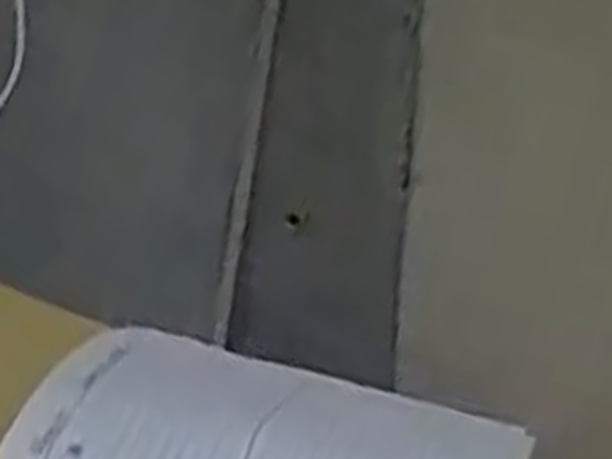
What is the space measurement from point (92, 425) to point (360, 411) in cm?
12.0

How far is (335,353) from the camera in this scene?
1345 millimetres

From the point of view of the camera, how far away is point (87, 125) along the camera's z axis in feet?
4.208

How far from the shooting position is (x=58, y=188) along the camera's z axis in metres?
1.346

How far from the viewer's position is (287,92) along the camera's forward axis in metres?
1.018

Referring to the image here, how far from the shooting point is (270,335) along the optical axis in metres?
1.329

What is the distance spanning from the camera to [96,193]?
4.318ft

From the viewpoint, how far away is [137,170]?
126.0 cm

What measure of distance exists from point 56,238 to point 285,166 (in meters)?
0.388

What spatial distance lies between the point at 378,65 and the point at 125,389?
0.431 m

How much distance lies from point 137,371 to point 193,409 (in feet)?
0.109

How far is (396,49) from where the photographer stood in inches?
35.65

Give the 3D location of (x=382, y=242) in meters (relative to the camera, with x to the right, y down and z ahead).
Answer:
(0.064, 0.011, 1.161)

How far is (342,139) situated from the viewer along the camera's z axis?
3.425ft

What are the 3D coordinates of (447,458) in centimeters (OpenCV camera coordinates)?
(5.8, 9.5, 56.6)

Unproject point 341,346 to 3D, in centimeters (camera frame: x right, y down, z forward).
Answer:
(3.4, 11.5, 133.5)
